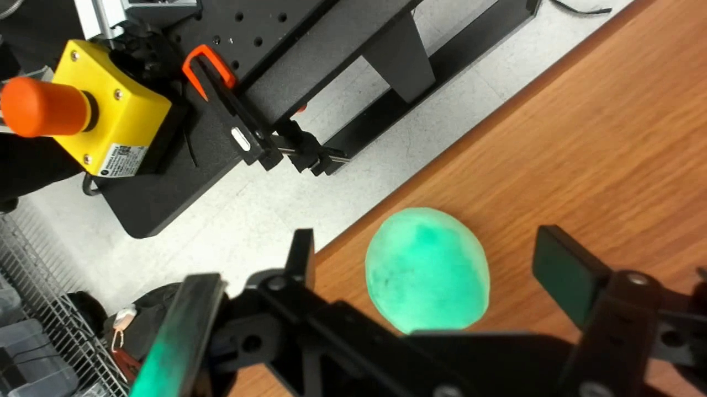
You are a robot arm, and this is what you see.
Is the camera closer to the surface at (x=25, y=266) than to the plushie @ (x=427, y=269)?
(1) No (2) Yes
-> (1) No
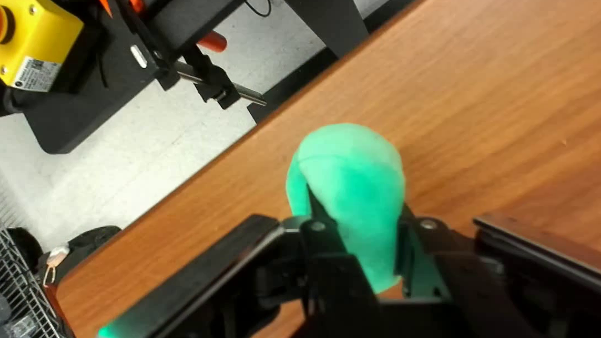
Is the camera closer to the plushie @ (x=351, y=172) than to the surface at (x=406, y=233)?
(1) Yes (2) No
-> (2) No
